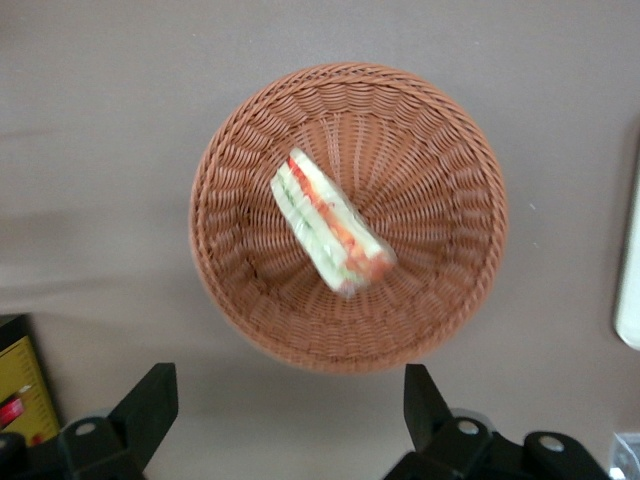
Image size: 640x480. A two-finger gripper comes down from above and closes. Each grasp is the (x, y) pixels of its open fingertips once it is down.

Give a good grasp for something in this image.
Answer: [[300, 277], [376, 202]]

